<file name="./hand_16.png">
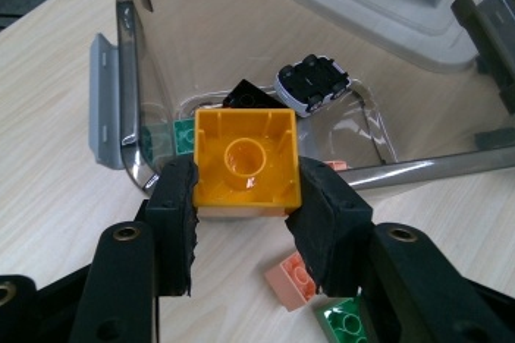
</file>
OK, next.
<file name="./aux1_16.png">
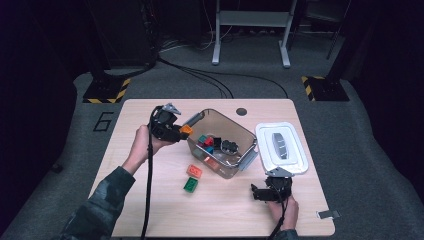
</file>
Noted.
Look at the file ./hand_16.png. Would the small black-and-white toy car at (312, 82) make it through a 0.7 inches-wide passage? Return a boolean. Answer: False
